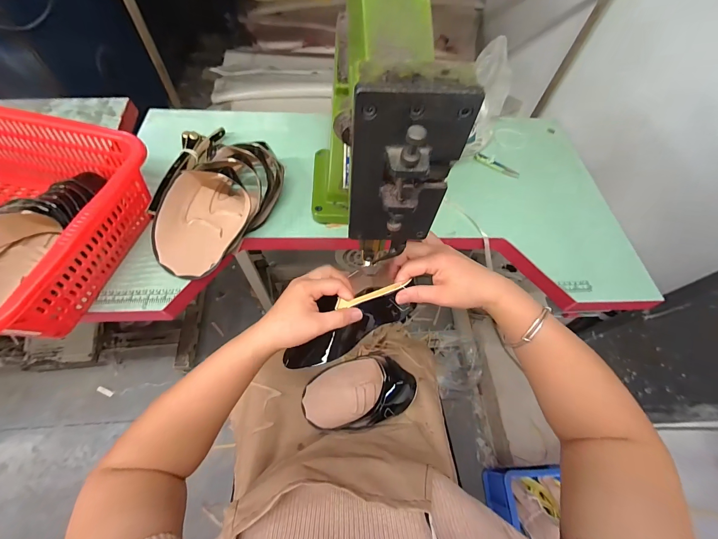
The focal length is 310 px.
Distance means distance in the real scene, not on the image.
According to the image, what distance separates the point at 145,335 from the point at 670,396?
4.953ft

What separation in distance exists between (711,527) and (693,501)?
129 mm

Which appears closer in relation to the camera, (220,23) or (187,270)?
(187,270)

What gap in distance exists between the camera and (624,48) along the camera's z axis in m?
0.966

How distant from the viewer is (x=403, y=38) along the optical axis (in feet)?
0.775

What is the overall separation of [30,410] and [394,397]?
1.207 m

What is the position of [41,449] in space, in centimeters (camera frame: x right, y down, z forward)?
(-97.2, 55.1, 93.5)

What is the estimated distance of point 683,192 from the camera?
755mm

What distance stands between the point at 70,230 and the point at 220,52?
182.4 centimetres

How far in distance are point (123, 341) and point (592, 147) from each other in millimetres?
1799

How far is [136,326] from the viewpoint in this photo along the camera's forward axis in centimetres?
113.0

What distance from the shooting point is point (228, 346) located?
1.098 ft

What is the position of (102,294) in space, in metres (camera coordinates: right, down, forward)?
(-0.401, 0.040, 0.478)

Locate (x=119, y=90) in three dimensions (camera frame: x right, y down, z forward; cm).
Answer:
(-95.4, -71.4, 121.8)

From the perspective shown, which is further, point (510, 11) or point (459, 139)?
point (510, 11)

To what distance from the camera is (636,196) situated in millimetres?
890

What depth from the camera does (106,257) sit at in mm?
459

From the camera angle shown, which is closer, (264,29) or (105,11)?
(105,11)

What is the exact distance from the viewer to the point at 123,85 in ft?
4.017

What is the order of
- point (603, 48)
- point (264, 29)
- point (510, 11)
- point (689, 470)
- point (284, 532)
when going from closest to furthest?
point (284, 532)
point (689, 470)
point (603, 48)
point (510, 11)
point (264, 29)

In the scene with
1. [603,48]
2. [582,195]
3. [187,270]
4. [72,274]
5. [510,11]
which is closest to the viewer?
[72,274]

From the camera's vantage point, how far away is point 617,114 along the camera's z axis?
983 mm

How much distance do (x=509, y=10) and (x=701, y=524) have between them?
6.893 ft
